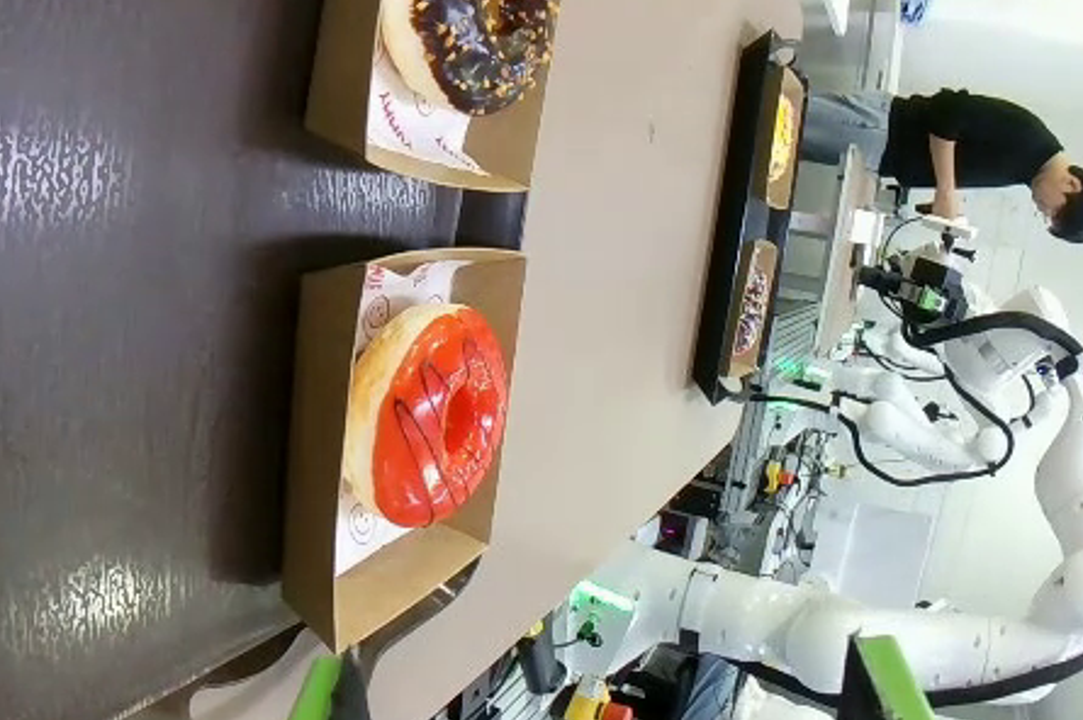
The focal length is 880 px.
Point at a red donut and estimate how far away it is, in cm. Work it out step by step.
Location: (427, 390)
Edges: (416, 527), (436, 304)
Apparent span = sqrt((436 - 416)^2 + (527 - 304)^2) = 224 px
Physical span ≈ 9.0 cm
Depth = focal length * physical span / apparent span = 880 * 9.0 / 224 = 35.4 cm
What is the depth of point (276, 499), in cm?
30.8
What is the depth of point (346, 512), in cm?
34.2
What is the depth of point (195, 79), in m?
0.230
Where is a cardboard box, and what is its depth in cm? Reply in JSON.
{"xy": [324, 349], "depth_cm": 28.0}
